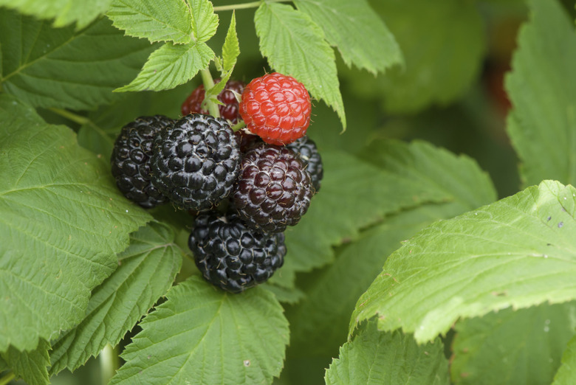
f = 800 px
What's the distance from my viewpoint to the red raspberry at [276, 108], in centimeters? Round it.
12 cm.
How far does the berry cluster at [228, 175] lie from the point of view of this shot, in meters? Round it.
0.12 m.
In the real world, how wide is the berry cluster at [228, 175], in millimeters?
33 mm.
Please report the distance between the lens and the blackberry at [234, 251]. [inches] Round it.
5 in.
